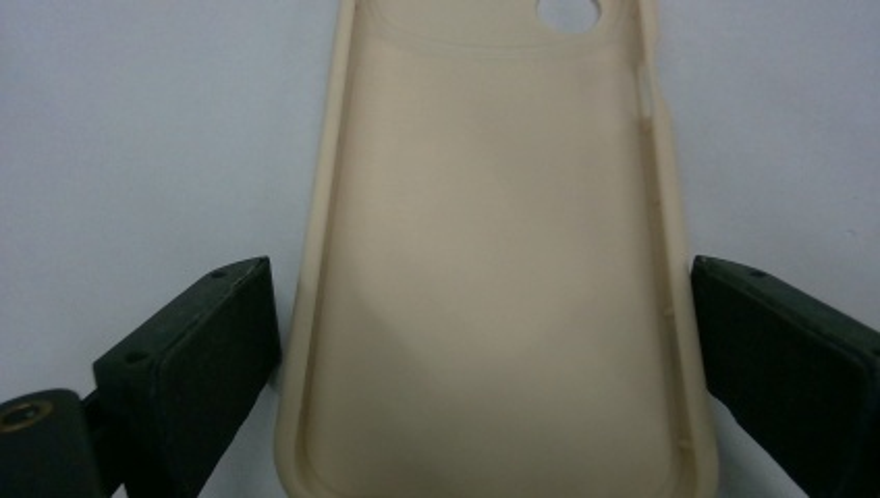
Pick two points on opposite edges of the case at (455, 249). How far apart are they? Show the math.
Physical size ≈ 7.4 cm
Endpoints: (306, 249), (683, 249)
Size in pixels = 683 - 306 = 377 px
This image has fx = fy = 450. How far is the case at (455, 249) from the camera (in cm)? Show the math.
Distance from the camera = focal length * physical size / size in pixels = 450 * 7.4 / 377 = 8.8 cm
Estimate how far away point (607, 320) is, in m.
0.088
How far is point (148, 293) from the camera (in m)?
0.098
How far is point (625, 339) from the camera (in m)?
0.086
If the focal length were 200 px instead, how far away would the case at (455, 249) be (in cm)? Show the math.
Distance from the camera = focal length * physical size / size in pixels = 200 * 7.4 / 377 = 3.9 cm
